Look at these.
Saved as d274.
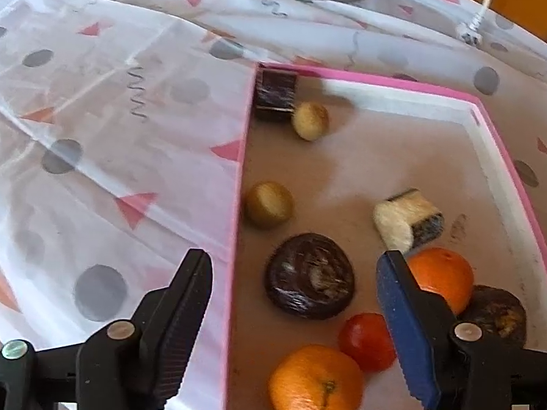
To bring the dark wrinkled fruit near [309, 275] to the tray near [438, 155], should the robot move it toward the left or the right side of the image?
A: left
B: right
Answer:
B
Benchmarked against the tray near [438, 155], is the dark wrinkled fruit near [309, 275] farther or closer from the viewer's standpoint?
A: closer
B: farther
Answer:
A
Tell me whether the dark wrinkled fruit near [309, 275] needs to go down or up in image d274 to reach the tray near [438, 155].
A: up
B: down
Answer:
A
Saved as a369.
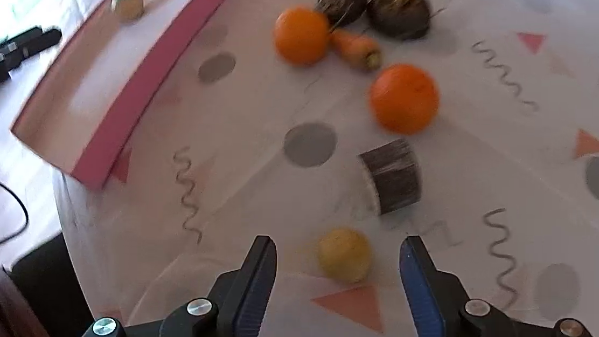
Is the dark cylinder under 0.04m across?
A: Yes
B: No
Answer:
A
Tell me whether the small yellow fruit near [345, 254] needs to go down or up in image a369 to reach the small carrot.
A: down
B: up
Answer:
B
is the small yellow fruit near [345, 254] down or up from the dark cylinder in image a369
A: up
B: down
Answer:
B
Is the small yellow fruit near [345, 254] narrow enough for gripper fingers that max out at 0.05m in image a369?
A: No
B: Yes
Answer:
B
